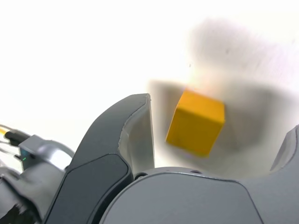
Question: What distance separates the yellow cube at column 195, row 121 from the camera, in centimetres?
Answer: 14.9

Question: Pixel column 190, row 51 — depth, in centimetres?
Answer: 16.3

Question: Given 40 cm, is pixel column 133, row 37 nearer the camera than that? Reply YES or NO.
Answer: YES

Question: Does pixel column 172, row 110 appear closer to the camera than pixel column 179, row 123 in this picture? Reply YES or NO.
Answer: NO

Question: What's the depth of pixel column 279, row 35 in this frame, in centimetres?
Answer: 13.7

